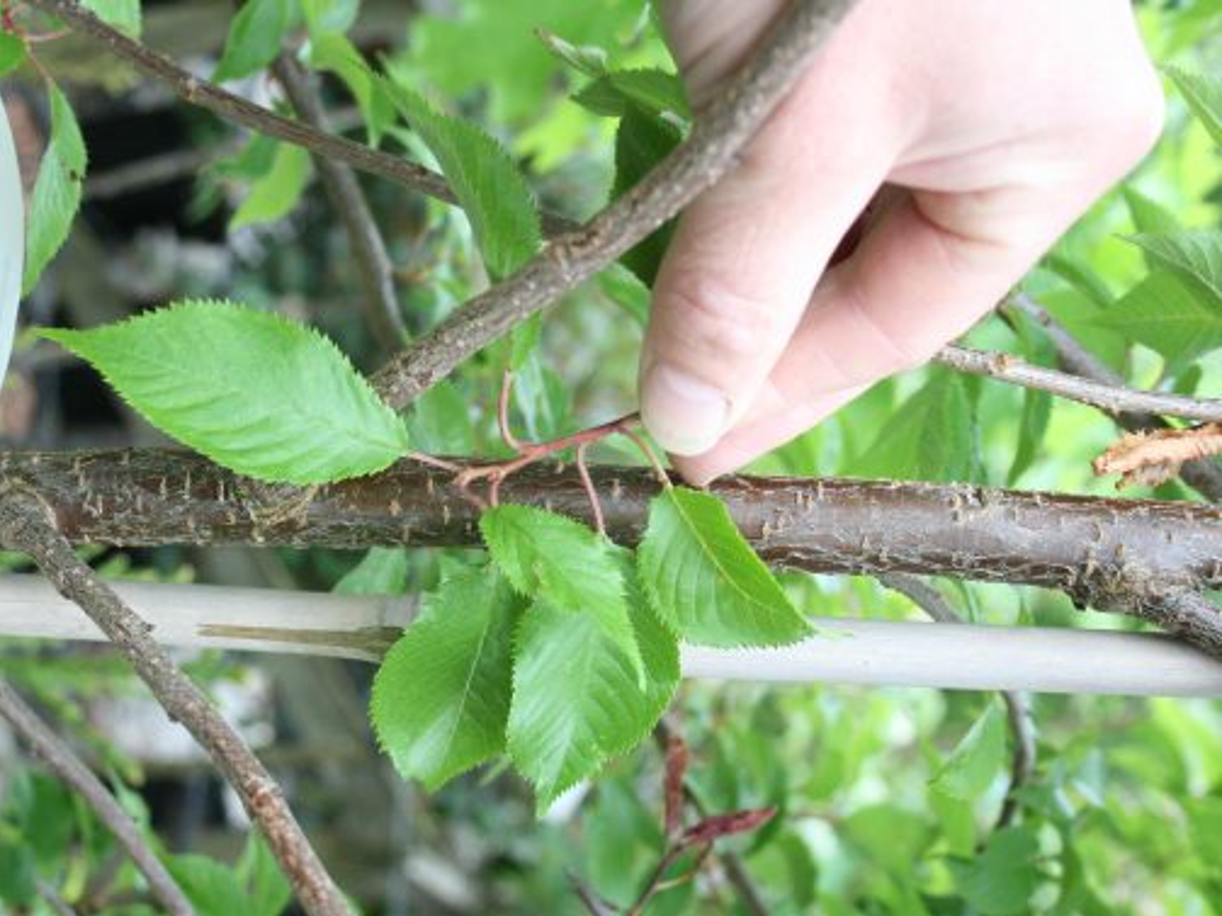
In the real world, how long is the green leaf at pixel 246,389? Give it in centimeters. 6.3
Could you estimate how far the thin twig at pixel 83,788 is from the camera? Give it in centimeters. 45.6
